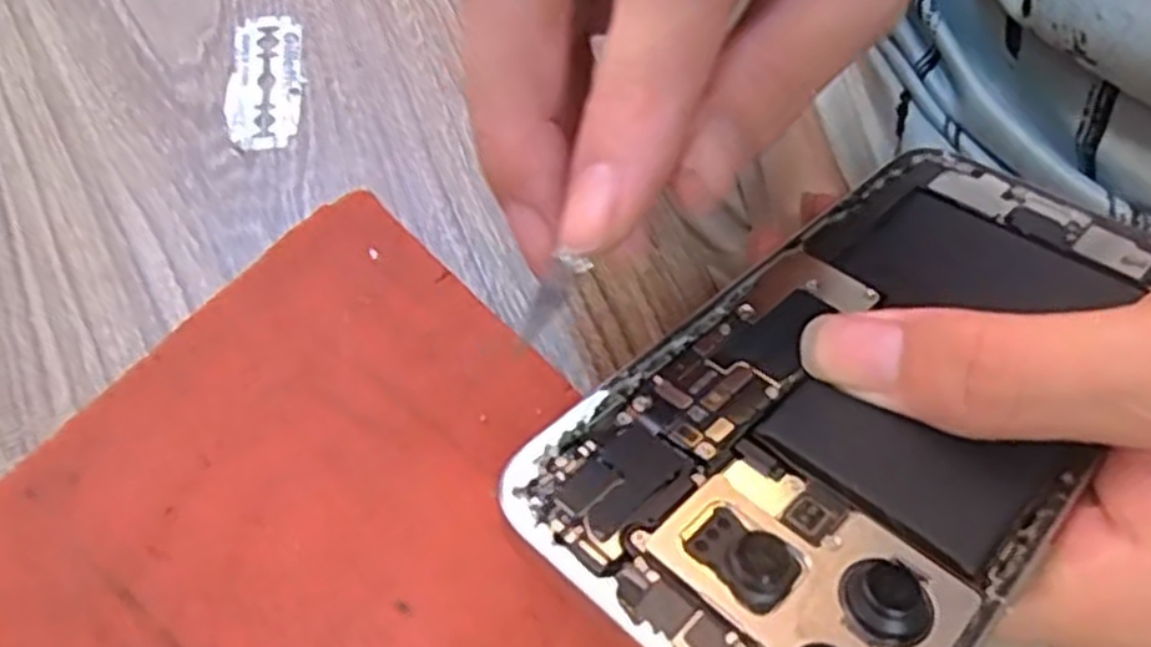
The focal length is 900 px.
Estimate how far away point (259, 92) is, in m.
0.251
